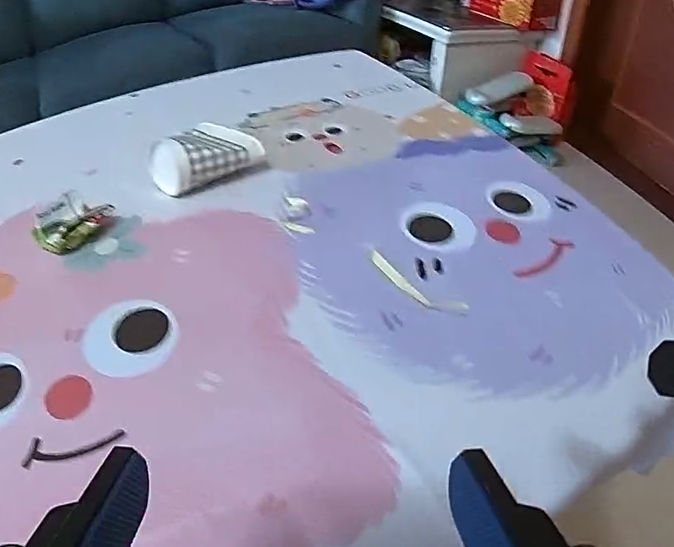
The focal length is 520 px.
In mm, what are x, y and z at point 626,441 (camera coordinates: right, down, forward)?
(212, 116, 319)

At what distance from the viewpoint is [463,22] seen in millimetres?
1915

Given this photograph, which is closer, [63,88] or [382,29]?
[63,88]

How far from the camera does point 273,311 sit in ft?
1.228

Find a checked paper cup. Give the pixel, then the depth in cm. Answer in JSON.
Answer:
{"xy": [202, 165], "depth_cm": 46.3}

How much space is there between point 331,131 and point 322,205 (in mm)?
150

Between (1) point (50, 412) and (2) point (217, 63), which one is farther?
(2) point (217, 63)

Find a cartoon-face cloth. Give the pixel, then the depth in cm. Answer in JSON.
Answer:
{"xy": [180, 391], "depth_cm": 31.9}

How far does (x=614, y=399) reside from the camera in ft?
1.118

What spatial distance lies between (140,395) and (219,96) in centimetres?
46.1

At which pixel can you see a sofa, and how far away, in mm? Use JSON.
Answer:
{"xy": [96, 12], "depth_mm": 1788}

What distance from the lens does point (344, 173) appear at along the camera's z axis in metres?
0.517

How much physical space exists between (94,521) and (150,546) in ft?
0.659

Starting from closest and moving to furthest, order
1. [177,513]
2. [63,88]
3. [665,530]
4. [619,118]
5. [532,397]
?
[177,513]
[532,397]
[665,530]
[63,88]
[619,118]

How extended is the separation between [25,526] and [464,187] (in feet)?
1.579

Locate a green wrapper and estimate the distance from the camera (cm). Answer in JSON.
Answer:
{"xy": [71, 227], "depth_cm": 41.6}

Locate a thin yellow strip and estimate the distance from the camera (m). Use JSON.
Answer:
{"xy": [414, 292], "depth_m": 0.400}

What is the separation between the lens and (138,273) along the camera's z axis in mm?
393

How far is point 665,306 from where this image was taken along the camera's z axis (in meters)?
0.413

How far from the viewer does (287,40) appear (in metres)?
1.793

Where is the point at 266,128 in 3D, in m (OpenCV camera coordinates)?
(-0.080, -0.169, 0.582)

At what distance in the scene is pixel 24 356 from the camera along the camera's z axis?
0.327 m

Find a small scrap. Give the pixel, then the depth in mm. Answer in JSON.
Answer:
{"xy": [296, 210], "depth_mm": 465}
